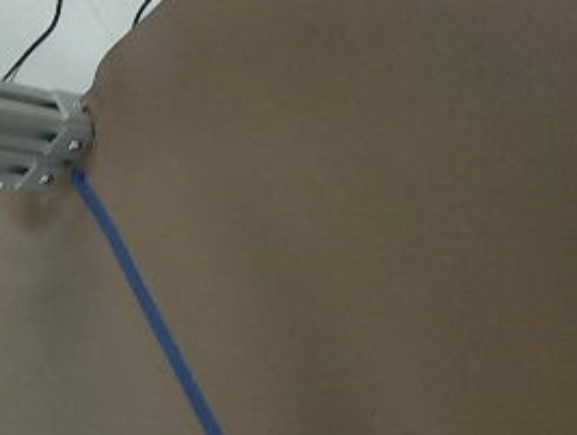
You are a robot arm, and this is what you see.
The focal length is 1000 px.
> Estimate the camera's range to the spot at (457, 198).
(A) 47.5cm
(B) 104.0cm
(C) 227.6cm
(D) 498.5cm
A
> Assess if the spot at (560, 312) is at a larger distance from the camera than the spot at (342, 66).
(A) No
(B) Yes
A
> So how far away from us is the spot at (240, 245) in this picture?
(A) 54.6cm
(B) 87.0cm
A
